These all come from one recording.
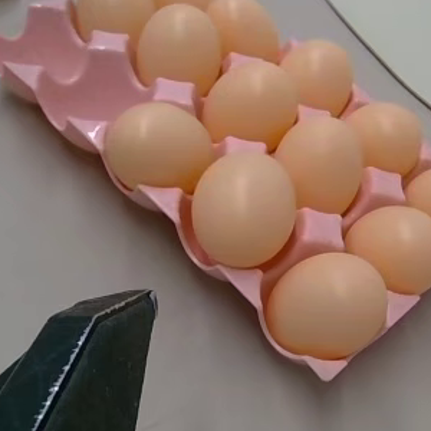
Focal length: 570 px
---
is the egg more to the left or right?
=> right
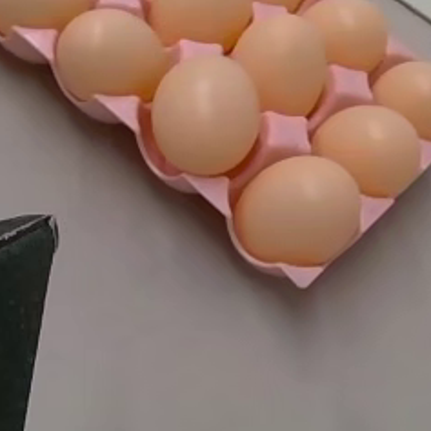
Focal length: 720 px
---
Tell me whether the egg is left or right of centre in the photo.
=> right
